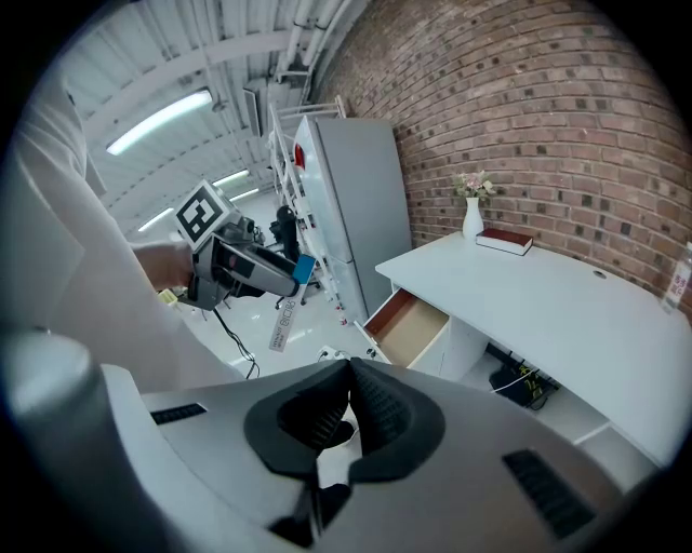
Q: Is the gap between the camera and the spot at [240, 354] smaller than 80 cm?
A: no
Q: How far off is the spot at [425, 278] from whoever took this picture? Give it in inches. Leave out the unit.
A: 21.9
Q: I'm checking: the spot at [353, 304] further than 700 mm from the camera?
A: yes
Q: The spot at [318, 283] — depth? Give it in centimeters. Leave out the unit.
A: 250.1
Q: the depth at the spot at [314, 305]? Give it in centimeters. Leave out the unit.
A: 203.4
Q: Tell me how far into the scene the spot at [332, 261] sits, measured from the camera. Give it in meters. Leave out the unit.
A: 1.370
